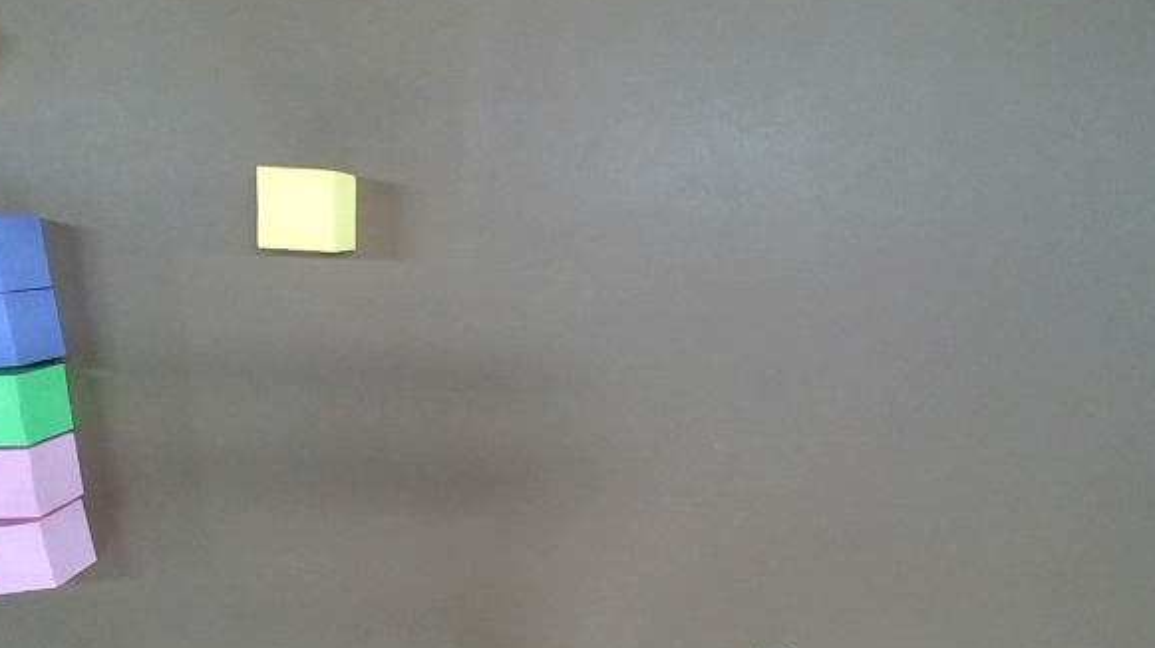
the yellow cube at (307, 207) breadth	7.3cm
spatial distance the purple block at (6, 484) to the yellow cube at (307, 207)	35.0cm
